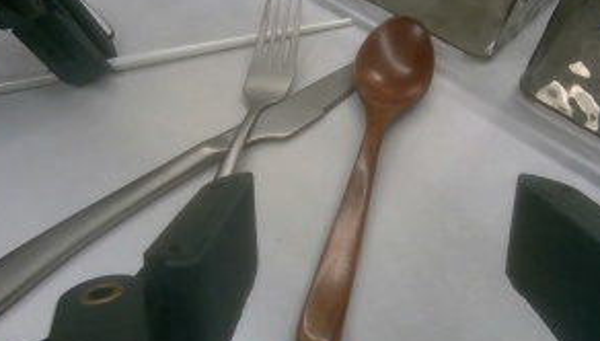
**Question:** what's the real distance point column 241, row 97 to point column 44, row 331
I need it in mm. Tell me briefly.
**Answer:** approx 132 mm

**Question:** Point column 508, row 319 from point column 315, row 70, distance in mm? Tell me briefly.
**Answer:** That's roughly 156 mm.

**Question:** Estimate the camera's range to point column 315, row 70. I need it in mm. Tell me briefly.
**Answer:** Around 246 mm.

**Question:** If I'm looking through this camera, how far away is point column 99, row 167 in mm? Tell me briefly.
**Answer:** Close to 210 mm.

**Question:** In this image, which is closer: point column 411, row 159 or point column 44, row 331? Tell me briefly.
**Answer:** Point column 44, row 331 is closer.

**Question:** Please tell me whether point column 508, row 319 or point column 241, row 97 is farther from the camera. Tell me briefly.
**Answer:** That would be point column 241, row 97.

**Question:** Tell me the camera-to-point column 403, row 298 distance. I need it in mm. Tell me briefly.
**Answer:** 169 mm from the camera.

